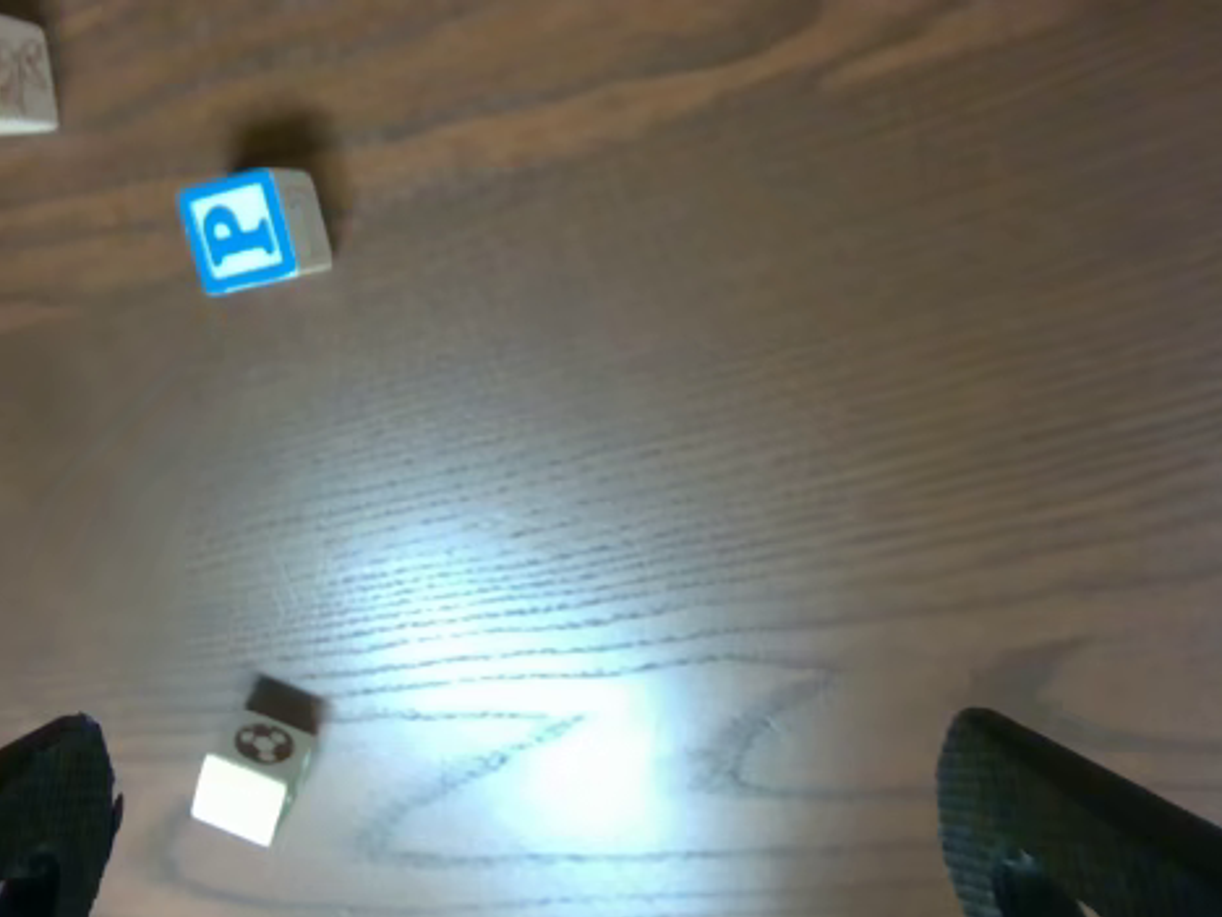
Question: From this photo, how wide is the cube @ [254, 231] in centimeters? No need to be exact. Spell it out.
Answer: four centimetres

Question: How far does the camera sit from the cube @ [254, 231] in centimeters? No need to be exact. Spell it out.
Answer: twenty-four centimetres

